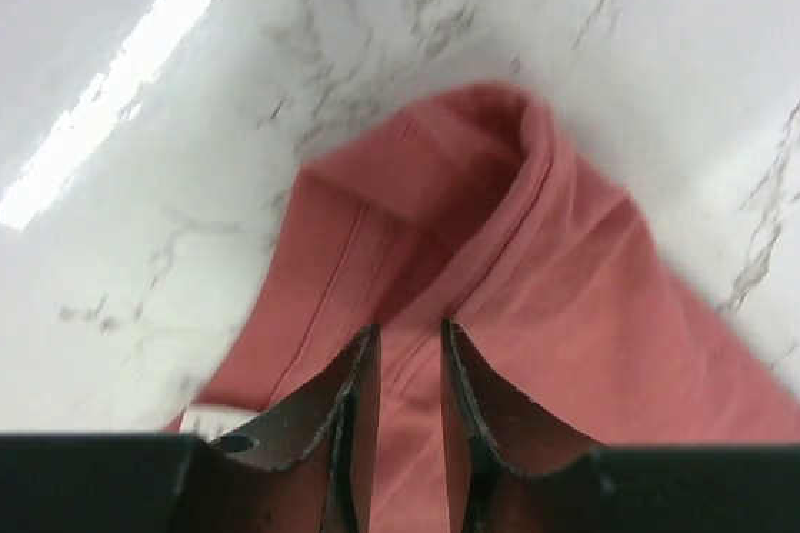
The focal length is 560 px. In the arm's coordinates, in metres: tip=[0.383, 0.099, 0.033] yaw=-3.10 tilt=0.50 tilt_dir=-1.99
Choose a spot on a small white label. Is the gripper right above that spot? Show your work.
Small white label: at (203, 420)
Going straight down, the gripper lands at: (399, 320)
Gap right in the picture ≈ -0.058 m
Gap up in the picture ≈ -0.029 m
Picture right, in the arm's axes = (cos(yaw), sin(yaw)) = (cos(-3.10), sin(-3.10)) = (-0.999, -0.042)
Picture up, in the arm's axes = (-sin(yaw), cos(yaw)) = (0.042, -0.999)
Move = gap right · picture right + gap up · picture up = -0.058 · (-0.999, -0.042) + (-0.029) · (0.042, -0.999) = (0.057, 0.031) m
Goal = tip + move = (0.383, 0.099) + (0.057, 0.031) = (0.440, 0.130) m
Length of the move = √(0.057² + 0.031²) = 0.065 m
Lined up (within 0.02 m)? 0.065 ≥ 0.02, so no
